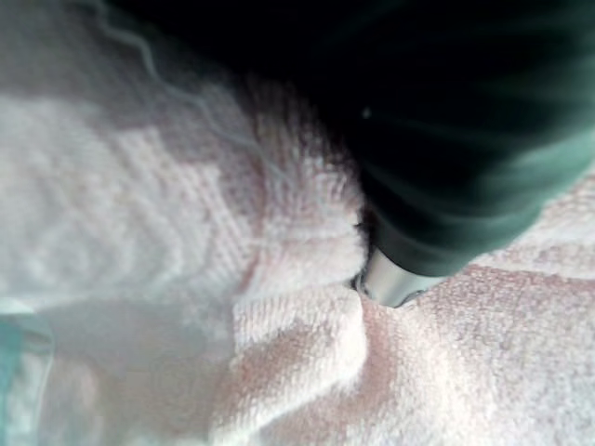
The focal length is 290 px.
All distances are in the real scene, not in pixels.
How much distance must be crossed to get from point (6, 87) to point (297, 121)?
65 mm

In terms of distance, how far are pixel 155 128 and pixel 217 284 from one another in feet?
0.164

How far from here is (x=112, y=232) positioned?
83mm

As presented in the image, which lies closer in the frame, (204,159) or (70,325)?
(204,159)

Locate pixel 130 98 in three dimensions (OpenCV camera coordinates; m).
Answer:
(-0.042, -0.034, 0.071)

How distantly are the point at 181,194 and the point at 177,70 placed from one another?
31 mm

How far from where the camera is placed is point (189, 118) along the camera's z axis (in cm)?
7.4

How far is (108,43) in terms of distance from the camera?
0.068 meters

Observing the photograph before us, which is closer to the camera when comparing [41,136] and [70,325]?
[41,136]

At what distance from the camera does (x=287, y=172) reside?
82mm

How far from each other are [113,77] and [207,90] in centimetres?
2.1

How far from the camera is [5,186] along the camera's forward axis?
6.7cm

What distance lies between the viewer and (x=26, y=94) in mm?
65

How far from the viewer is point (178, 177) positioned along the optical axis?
0.078 meters

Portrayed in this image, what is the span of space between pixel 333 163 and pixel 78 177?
66 mm

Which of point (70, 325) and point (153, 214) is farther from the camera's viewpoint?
point (70, 325)

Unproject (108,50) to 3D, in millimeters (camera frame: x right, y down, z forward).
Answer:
(-46, -44, 68)

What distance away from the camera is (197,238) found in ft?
0.287

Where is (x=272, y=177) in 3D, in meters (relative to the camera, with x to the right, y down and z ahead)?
(-0.009, -0.018, 0.082)

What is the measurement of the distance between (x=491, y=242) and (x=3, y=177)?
12.5cm

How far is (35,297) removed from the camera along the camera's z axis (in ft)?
0.280
